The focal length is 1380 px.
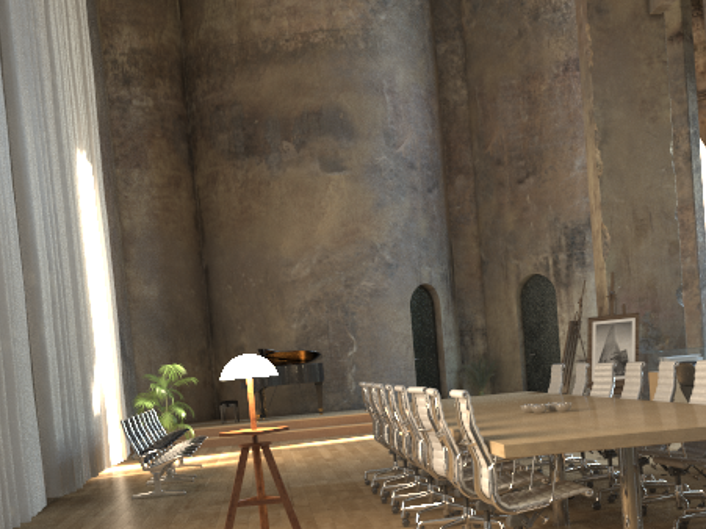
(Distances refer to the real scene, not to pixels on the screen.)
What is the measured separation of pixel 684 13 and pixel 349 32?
23.9ft

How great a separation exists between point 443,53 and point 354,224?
14.7ft

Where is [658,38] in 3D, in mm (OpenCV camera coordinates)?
(4273, -3113, 20211)

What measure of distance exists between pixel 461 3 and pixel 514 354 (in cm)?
710

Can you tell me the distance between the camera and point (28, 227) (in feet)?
47.5

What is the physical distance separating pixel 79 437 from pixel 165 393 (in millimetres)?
4979

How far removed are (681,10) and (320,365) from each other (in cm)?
848

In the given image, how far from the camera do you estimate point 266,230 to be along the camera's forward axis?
86.7 ft

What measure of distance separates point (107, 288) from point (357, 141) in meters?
7.45

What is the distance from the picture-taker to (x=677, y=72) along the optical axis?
2126cm

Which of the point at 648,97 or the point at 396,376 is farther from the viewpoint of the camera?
the point at 396,376

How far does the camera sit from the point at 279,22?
26505 millimetres

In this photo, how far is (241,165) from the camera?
26696mm

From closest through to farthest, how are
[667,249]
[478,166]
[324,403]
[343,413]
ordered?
[667,249], [343,413], [324,403], [478,166]

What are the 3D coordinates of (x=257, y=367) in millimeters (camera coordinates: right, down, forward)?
(-402, 430, 5779)

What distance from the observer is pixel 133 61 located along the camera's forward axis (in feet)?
87.8

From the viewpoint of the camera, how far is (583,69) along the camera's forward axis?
20543mm

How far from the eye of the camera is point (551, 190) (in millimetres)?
26905

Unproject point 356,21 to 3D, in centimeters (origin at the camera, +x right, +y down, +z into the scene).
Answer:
(4, -446, 2666)

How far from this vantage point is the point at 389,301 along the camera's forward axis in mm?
26373

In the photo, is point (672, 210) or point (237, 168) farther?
point (237, 168)

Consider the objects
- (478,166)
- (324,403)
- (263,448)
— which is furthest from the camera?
(478,166)

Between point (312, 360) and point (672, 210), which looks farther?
point (312, 360)
